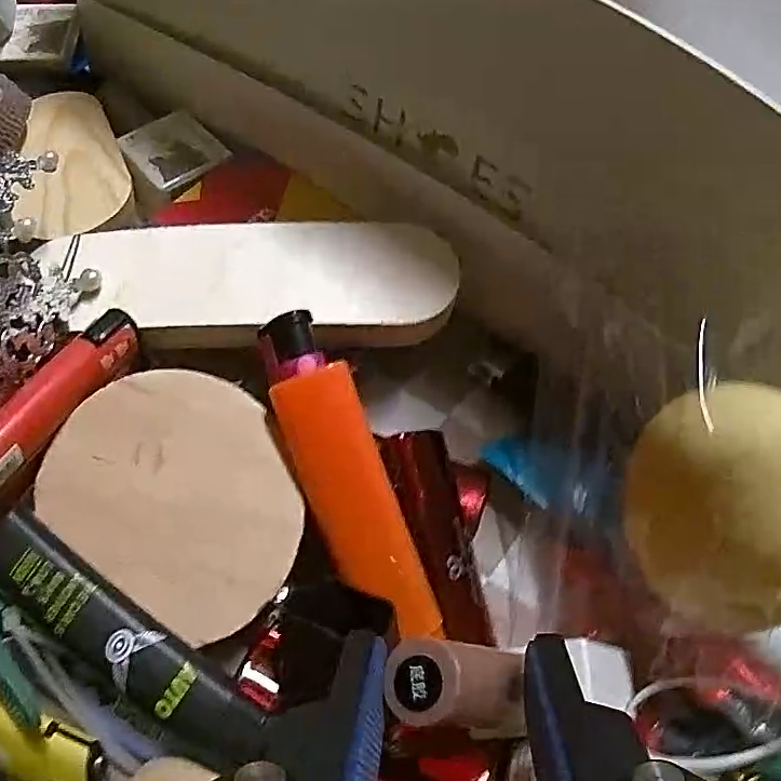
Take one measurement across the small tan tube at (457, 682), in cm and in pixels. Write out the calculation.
Physical size ≈ 1.6 cm
Endpoints: (452, 726), (462, 643)
Size in pixels = √((462 - 452)² + (726 - 643)²) = 84 px
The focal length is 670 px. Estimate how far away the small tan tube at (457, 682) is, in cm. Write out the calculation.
Distance = focal length · physical size / size in pixels = 670 · 1.6 / 84 = 12.8 cm
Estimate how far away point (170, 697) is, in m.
0.117
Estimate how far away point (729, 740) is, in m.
0.146
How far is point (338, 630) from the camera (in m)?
0.132
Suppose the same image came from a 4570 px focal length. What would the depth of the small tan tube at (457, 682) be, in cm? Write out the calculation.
Distance = focal length · physical size / size in pixels = 4570 · 1.6 / 84 = 87.0 cm
